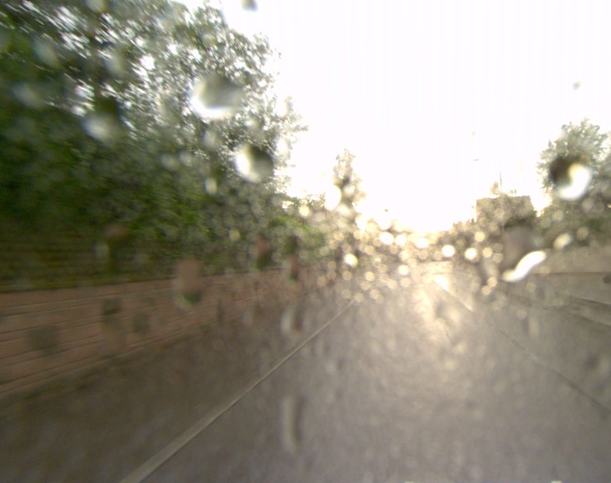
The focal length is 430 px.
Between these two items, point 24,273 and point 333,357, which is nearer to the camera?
point 24,273

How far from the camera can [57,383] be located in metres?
6.42

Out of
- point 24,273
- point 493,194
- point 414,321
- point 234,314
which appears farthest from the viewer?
point 493,194

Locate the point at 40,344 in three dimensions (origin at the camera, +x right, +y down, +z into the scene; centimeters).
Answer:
(-310, 129, 623)

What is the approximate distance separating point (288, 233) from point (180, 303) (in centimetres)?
954

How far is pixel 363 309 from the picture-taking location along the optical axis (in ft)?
47.8

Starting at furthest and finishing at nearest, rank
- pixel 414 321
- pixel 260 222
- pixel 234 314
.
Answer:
pixel 260 222 → pixel 234 314 → pixel 414 321

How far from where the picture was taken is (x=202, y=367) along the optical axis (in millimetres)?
7579

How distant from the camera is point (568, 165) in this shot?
31.8m

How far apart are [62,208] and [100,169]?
1037 mm

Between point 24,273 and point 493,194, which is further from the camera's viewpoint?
point 493,194

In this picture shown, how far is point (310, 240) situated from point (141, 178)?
12.6 m

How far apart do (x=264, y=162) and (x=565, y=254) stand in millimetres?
18700

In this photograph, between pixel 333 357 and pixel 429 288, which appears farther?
pixel 429 288

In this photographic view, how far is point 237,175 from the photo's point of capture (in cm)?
1419

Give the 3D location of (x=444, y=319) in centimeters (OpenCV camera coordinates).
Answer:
(378, 209, 1110)

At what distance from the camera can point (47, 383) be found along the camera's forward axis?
20.6 feet

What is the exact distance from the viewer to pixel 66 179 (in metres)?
7.20

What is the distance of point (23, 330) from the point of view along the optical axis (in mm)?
6042

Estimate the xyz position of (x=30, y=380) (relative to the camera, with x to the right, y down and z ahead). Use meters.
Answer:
(-3.13, 1.68, 6.06)

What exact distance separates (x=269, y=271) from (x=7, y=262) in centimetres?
907

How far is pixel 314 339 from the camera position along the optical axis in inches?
370

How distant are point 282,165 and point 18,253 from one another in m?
10.4
